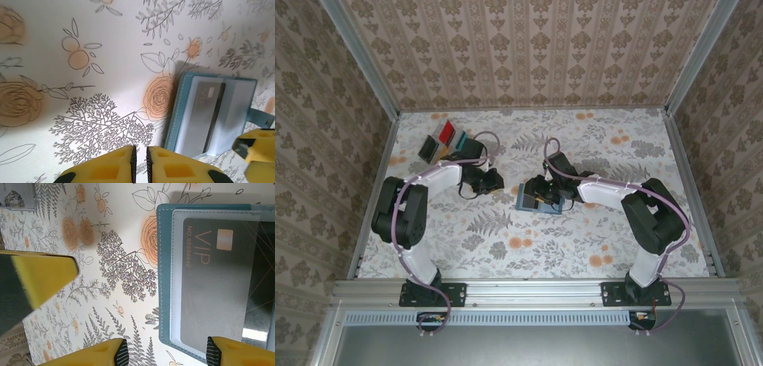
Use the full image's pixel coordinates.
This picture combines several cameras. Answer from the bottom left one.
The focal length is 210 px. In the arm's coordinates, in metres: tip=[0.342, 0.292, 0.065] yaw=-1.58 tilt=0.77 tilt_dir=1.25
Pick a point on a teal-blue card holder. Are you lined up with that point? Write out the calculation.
Teal-blue card holder: at (164, 273)
Spot straight below the gripper: (214, 316)
Error right in the image ≈ -0.038 m
Error up in the image ≈ 0.021 m
Image right, in the arm's axes = (cos(yaw), sin(yaw)) = (cos(-1.58), sin(-1.58)) = (-0.009, -1.000)
Image up, in the arm's axes = (-sin(yaw), cos(yaw)) = (1.000, -0.009)
Move = error right * image right + error up * image up = -0.038 * (-0.009, -1.000) + 0.021 * (1.000, -0.009) = (0.021, 0.038) m
New position = tip + move = (0.342, 0.292) + (0.021, 0.038) = (0.363, 0.330) m
Length of the move = sqrt(0.021^2 + 0.038^2) = 0.043 m
Lined up (within 0.02 m)? 0.043 >= 0.02, so no
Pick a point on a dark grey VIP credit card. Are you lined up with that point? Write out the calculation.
Dark grey VIP credit card: at (227, 284)
Spot straight below the gripper: (214, 316)
Error right in the image ≈ 0.007 m
Error up in the image ≈ 0.021 m
Image right, in the arm's axes = (cos(yaw), sin(yaw)) = (cos(-1.58), sin(-1.58)) = (-0.009, -1.000)
Image up, in the arm's axes = (-sin(yaw), cos(yaw)) = (1.000, -0.009)
Move = error right * image right + error up * image up = 0.007 * (-0.009, -1.000) + 0.021 * (1.000, -0.009) = (0.021, -0.007) m
New position = tip + move = (0.342, 0.292) + (0.021, -0.007) = (0.363, 0.285) m
Length of the move = sqrt(0.021^2 + (-0.007)^2) = 0.022 m
Lined up (within 0.02 m)? 0.022 >= 0.02, so no
